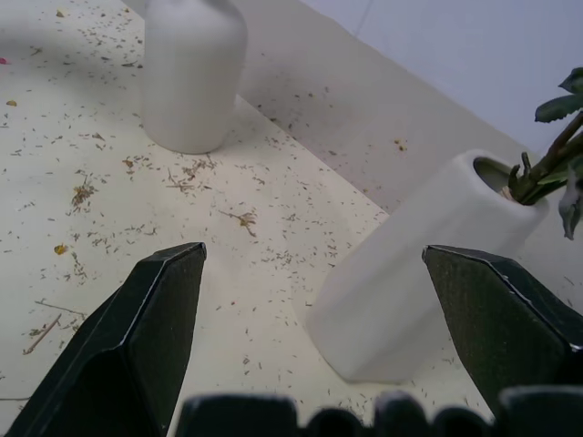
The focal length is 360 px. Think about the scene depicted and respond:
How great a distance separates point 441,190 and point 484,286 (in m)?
0.087

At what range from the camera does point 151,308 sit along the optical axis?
66mm

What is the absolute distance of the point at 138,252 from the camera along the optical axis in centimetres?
23.1

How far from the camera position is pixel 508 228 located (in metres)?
0.137

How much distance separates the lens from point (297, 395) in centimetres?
20.4

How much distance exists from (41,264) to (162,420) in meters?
0.181

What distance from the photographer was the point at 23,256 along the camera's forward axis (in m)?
0.204

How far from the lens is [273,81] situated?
0.452 meters

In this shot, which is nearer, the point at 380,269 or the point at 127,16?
the point at 380,269

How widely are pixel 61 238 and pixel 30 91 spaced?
16.0cm

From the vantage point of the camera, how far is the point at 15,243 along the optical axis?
0.207m

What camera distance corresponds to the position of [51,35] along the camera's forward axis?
36.2cm

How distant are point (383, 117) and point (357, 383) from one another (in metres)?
0.364

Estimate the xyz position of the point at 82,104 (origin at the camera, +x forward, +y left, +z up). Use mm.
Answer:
(307, 177, 97)

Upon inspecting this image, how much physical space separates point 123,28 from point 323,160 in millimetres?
287

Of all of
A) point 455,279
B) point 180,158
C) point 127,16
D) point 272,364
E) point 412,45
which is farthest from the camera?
point 412,45

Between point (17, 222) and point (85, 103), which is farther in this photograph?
point (85, 103)

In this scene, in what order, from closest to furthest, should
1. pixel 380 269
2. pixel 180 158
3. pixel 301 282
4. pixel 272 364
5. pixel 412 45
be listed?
pixel 380 269 < pixel 272 364 < pixel 301 282 < pixel 180 158 < pixel 412 45

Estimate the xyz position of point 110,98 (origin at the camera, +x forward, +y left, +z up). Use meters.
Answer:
(0.324, 0.161, 0.107)

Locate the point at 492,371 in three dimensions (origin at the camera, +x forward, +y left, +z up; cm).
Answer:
(7.5, -4.2, -3.2)

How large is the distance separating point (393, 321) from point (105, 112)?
0.287m

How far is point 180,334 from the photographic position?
0.082 meters

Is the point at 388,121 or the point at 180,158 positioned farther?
the point at 388,121
